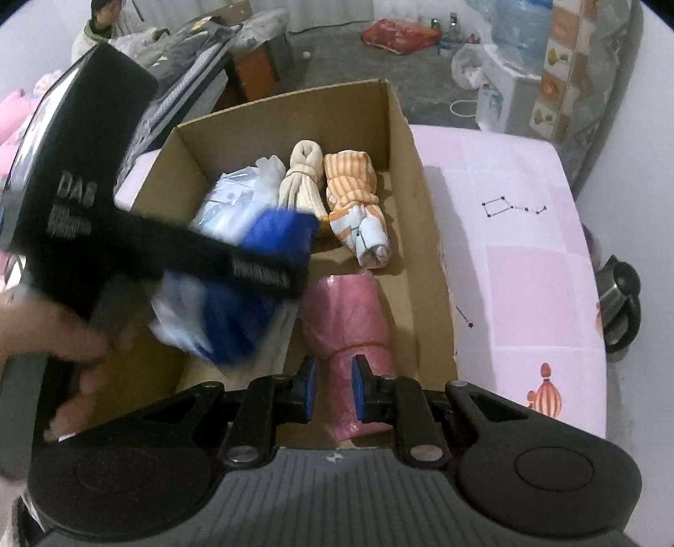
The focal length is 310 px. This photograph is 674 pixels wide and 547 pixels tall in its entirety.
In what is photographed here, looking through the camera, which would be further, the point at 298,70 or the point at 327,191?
the point at 298,70

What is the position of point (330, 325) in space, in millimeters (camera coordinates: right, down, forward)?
(-6, 22, 214)

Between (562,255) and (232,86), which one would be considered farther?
(232,86)

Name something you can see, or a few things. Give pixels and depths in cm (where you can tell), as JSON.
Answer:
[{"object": "orange striped roll", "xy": [354, 184], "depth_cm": 27.8}, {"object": "pink patterned tablecloth", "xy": [526, 252], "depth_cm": 26.0}, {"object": "cream sock roll", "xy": [306, 176], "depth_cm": 28.5}, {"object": "pink bag roll", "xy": [345, 311], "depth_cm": 21.5}, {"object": "open cardboard box", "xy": [425, 235]}]

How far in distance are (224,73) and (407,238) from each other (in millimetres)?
1163

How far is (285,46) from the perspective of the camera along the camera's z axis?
138.8 centimetres

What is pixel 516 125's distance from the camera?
732 mm

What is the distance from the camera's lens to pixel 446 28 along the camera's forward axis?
55.43 inches

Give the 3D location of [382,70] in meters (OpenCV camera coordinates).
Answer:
(0.219, -1.157, 1.373)

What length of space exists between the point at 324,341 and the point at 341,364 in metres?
0.020

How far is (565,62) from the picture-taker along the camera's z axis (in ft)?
1.330

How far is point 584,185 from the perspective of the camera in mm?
668

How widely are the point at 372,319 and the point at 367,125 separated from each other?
192mm

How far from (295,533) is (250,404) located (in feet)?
0.138

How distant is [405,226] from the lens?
255mm

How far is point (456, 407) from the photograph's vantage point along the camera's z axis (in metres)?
0.079

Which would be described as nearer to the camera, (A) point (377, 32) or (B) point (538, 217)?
(B) point (538, 217)

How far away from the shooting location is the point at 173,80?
0.590 meters
